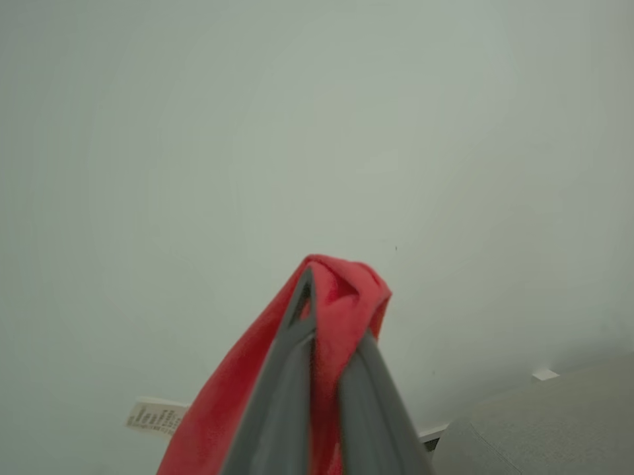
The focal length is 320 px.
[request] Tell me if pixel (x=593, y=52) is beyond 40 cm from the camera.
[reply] yes
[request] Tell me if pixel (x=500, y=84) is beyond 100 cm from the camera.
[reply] no
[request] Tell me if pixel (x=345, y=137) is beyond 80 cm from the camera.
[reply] no
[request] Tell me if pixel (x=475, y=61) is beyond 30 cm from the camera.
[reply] yes
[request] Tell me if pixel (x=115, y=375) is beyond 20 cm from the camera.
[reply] yes
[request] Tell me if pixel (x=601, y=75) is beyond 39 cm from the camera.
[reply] yes
